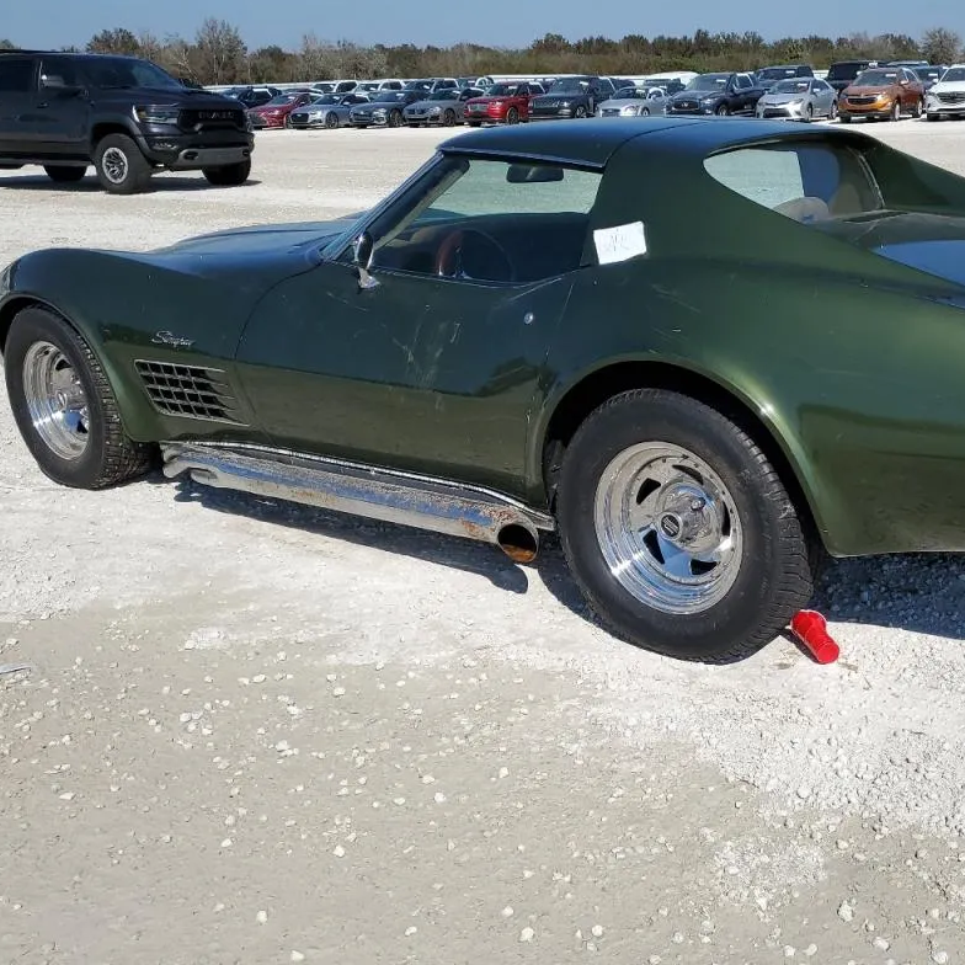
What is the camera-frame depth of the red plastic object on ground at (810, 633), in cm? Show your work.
Opposite edges: (797, 612), (836, 662)
Actual size across the line of sight ≈ 17.1 cm
Size in the image = √((836 - 797)² + (662 - 612)²) = 63 px
Focal length ≈ 1270 px
Depth = focal length × actual size / size in the image = 1270 × 17.1 / 63 = 344.7 cm
